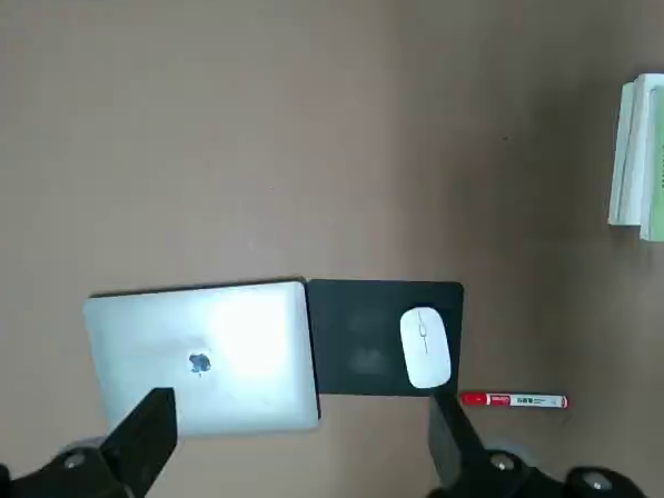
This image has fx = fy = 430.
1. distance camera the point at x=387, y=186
about 557 mm
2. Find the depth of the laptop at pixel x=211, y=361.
about 592 mm
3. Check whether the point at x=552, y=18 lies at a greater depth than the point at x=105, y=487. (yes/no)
yes
